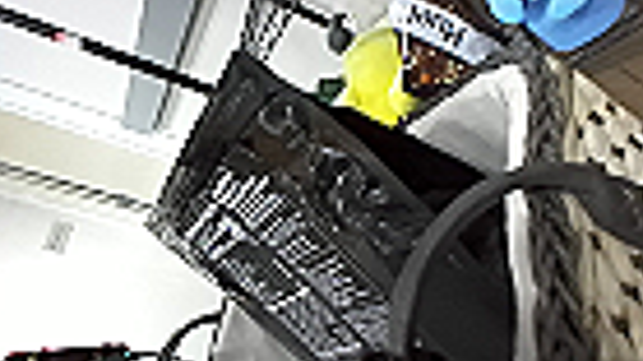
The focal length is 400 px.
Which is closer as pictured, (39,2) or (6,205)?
(39,2)

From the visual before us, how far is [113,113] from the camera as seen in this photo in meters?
1.596

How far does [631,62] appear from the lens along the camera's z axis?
678 millimetres

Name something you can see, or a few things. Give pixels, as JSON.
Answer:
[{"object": "dark handle", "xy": [492, 192]}]

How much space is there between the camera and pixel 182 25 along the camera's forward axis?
44.60 inches

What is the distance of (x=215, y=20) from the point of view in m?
1.175

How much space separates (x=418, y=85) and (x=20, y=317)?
2.886 metres

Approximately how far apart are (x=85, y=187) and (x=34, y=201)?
1.128 feet

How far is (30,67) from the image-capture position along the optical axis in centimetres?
142.2

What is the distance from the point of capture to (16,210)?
2.687 metres

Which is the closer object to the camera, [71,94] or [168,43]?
[168,43]

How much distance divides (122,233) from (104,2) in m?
2.265

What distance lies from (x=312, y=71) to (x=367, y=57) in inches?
22.04

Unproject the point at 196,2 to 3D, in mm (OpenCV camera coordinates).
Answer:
(-341, -487, 1100)

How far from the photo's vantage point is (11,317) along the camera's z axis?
247.2cm

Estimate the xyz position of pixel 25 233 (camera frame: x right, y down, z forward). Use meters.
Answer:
(-1.949, 0.351, 2.676)

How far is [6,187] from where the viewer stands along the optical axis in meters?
2.698

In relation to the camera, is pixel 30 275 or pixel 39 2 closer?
pixel 39 2
